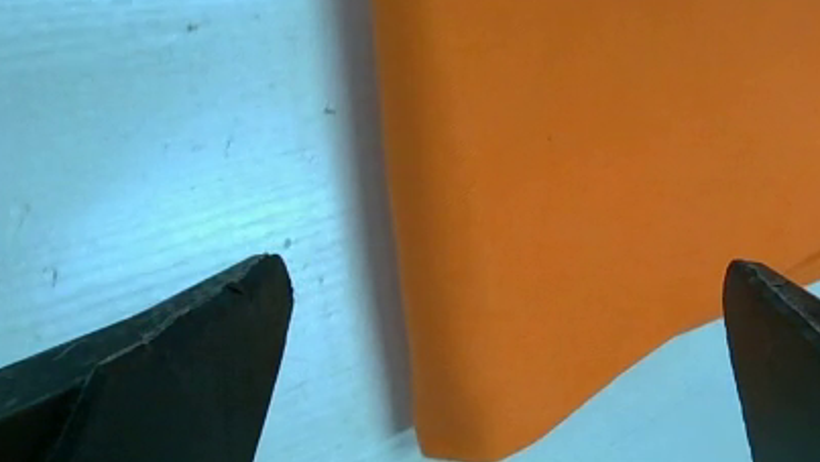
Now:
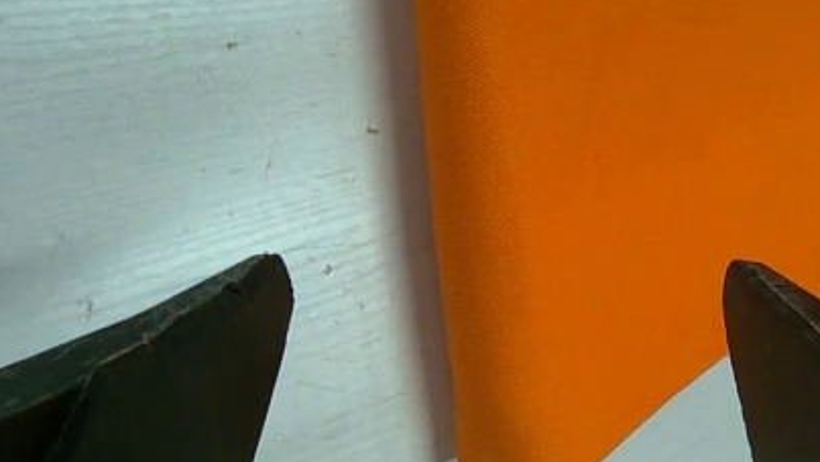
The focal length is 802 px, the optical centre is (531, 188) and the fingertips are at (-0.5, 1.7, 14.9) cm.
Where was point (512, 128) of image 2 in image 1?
[465, 111]
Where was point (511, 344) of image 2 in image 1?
[464, 317]
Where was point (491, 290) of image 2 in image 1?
[444, 265]
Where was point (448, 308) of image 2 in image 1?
[403, 282]
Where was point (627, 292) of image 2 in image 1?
[581, 270]
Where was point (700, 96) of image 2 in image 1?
[654, 82]
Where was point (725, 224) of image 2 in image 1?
[680, 207]
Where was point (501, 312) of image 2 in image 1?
[454, 286]
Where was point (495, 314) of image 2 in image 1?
[448, 288]
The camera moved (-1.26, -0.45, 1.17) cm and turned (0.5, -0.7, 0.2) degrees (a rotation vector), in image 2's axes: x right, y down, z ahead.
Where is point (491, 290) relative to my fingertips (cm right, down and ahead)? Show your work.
In image 1: (444, 265)
Lens distortion: small
With the camera's turn undone = (444, 265) rotated by (-0.5, 0.7, -0.2) degrees = (454, 272)
Shift in x = 454 − 491 = -37 px
Pixels from centre = 454 − 531 = -77 px
Depth = (focal length × move right − pixels from centre × move ahead) ÷ shift = (802 × (-1.26) − (-77) × 1.17) ÷ (-37) = (-1010.52 − (-90.09)) ÷ (-37) = -920.43 ÷ (-37) = 24.9 cm
Right of the camera = (x − centre x) × depth ÷ focal length = (491 − 531) × 24.9 ÷ 802 = -1.2 cm
Down from the camera = (y − centre y) × depth ÷ focal length = (290 − 188) × 24.9 ÷ 802 = 3.2 cm
Offset = (right, down, depth) − fingertips = (-1.2, 3.2, 24.9) − (-0.5, 1.7, 14.9) = (-0.7, 1.5, 10.0) cm
Between the fingers? no
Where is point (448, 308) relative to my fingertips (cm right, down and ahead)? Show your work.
In image 1: (403, 282)
Lens distortion: small
With the camera's turn undone = (403, 282) rotated by (-0.5, 0.7, -0.2) degrees = (413, 289)
Shift in x = 413 − 448 = -35 px
Pixels from centre = 413 − 531 = -118 px
Depth = (focal length × move right − pixels from centre × move ahead) ÷ shift = (802 × (-1.26) − (-118) × 1.17) ÷ (-35) = (-1010.52 − (-138.06)) ÷ (-35) = -872.46 ÷ (-35) = 24.9 cm
Right of the camera = (x − centre x) × depth ÷ focal length = (448 − 531) × 24.9 ÷ 802 = -2.6 cm
Down from the camera = (y − centre y) × depth ÷ focal length = (308 − 188) × 24.9 ÷ 802 = 3.7 cm
Offset = (right, down, depth) − fingertips = (-2.6, 3.7, 24.9) − (-0.5, 1.7, 14.9) = (-2.1, 2.0, 10.0) cm
Between the fingers? no
